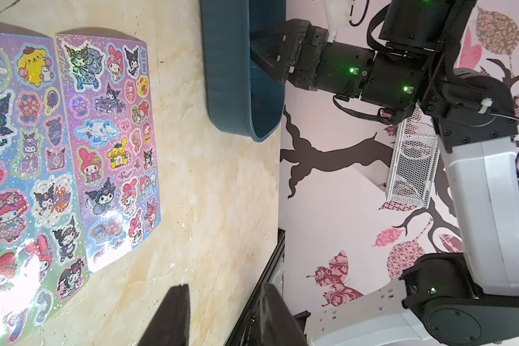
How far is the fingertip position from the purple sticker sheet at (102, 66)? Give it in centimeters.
Approximately 17.4 centimeters
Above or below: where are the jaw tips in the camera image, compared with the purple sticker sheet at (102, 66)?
Below
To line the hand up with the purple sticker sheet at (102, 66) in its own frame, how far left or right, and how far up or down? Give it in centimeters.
Left by 8.6 centimeters, then up by 4.4 centimeters
